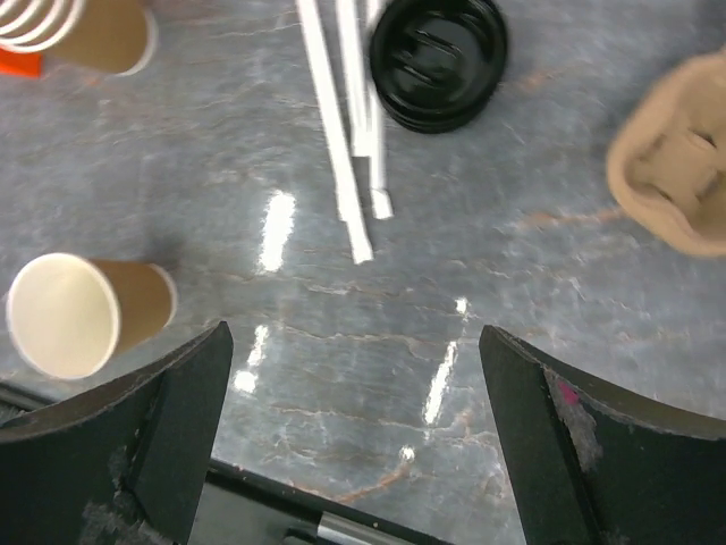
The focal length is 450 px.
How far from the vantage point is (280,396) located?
1.251ft

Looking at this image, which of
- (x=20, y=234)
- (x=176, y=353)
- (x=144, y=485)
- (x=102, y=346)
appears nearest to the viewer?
(x=144, y=485)

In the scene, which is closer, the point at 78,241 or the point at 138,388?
the point at 138,388

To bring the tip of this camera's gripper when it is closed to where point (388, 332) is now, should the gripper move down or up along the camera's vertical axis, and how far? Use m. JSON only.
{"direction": "down", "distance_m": 0.026}

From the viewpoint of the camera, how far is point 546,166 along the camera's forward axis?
0.325 metres

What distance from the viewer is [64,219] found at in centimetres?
40.1

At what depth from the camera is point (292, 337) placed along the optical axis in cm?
37.4

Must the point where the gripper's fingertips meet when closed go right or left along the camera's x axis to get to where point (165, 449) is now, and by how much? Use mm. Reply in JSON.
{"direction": "left", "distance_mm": 42}

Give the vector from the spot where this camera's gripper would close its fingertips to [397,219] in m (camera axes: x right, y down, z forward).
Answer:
(0.031, -0.063, 0.199)

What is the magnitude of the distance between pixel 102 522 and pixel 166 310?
315 mm

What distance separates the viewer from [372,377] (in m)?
0.365

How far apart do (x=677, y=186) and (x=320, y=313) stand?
27.1cm

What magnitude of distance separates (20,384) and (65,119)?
258 millimetres

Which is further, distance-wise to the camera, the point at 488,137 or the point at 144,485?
the point at 488,137

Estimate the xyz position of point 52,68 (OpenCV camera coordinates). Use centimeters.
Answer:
(-27.2, -18.0, 38.7)

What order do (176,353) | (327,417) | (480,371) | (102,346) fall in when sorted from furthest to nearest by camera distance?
1. (327,417)
2. (480,371)
3. (102,346)
4. (176,353)

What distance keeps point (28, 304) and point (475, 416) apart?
34.1cm

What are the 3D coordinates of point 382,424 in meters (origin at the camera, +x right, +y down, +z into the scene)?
(0.018, 0.125, 0.368)

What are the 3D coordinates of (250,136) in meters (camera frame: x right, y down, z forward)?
(-0.091, -0.112, 0.362)

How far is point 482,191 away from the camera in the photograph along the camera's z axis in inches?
13.17

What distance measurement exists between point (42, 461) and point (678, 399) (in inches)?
15.42

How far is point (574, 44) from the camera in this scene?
1.026 ft

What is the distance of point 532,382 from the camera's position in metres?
0.105

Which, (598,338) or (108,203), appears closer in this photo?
(598,338)

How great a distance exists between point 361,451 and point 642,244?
0.272 meters

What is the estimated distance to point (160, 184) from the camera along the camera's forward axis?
380mm

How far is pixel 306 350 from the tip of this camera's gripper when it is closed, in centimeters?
23.2
